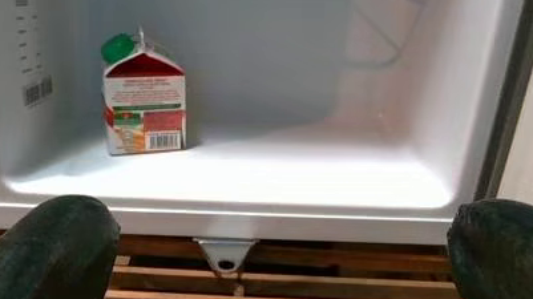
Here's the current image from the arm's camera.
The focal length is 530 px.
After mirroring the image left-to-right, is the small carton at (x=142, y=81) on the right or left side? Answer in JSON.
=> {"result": "right"}
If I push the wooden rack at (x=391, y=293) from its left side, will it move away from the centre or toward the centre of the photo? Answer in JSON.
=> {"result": "away from the centre"}
